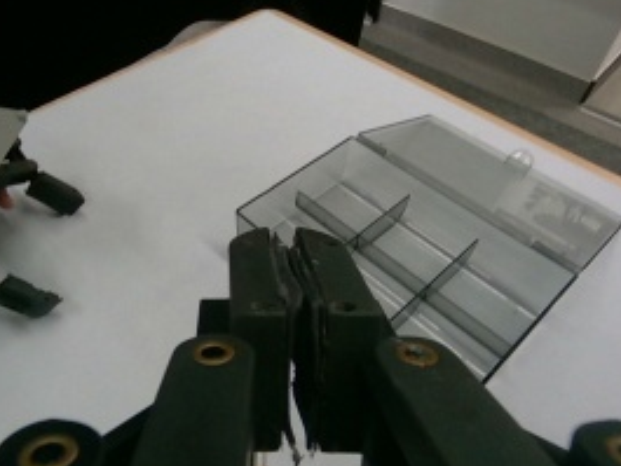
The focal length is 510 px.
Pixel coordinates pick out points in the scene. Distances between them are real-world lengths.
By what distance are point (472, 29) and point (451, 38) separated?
8.0cm

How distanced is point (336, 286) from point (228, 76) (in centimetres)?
49.1

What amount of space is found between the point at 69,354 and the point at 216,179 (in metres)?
0.188

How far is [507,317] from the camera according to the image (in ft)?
1.186

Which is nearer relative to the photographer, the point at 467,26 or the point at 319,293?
the point at 319,293

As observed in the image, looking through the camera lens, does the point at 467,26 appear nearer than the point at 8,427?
No

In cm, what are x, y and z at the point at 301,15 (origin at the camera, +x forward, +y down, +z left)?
(158.5, -67.0, 3.3)

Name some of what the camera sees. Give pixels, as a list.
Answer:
- clear box (434, 237)

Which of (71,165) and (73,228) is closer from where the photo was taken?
(73,228)

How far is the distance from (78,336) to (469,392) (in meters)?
0.313

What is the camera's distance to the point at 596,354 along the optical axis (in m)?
0.352

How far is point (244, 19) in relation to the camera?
62.2 centimetres

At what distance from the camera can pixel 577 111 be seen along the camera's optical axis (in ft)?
5.658

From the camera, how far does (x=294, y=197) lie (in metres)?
0.391

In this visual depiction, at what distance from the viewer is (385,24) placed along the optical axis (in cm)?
202.0

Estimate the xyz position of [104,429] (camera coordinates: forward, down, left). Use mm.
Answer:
(284, 116, 121)

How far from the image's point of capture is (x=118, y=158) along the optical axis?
17.21 inches

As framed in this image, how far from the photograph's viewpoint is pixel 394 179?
40.1 centimetres
